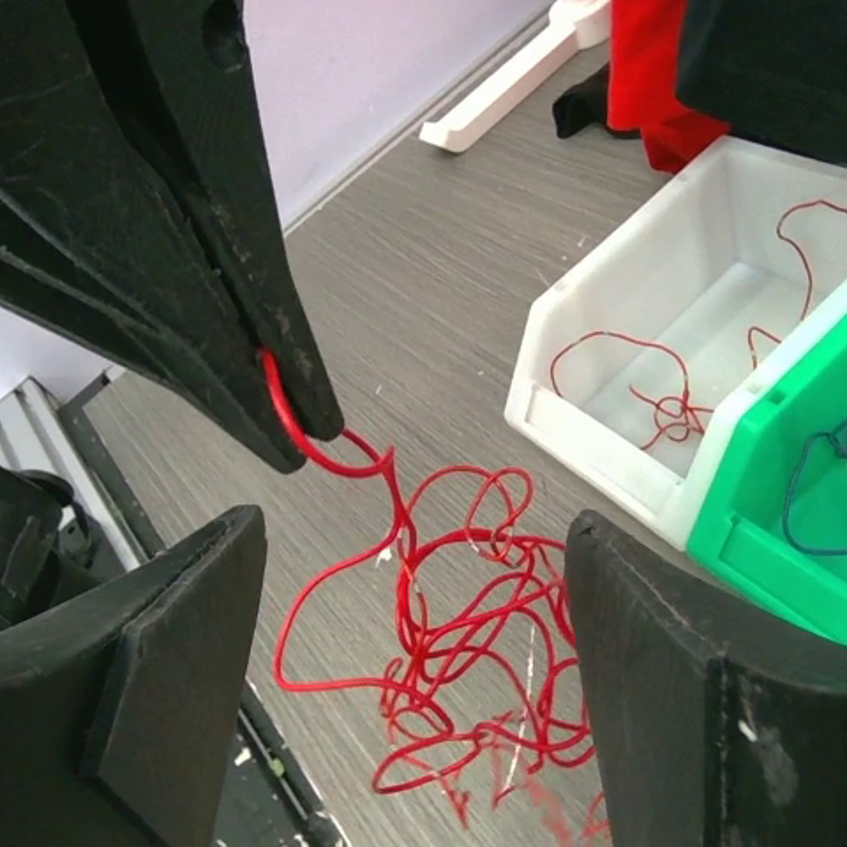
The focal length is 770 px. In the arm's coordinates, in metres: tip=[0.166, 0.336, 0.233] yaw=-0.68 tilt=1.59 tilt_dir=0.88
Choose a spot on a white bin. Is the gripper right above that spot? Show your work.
White bin: at (690, 277)
Where the gripper would land: (409, 525)
Error right in the picture ≈ 0.088 m
Error up in the picture ≈ 0.257 m
Picture right, in the arm's axes = (cos(yaw), sin(yaw)) = (cos(-0.68), sin(-0.68)) = (0.778, -0.629)
Picture up, in the arm's axes = (-sin(yaw), cos(yaw)) = (0.629, 0.778)
Move = error right × picture right + error up × picture up = 0.088 × (0.778, -0.629) + 0.257 × (0.629, 0.778) = (0.230, 0.145) m
Goal = tip + move = (0.166, 0.336) + (0.230, 0.145) = (0.396, 0.481) m
Length of the move = √(0.230² + 0.145²) = 0.272 m
Lined up (within 0.02 m)? 0.272 ≥ 0.02, so no
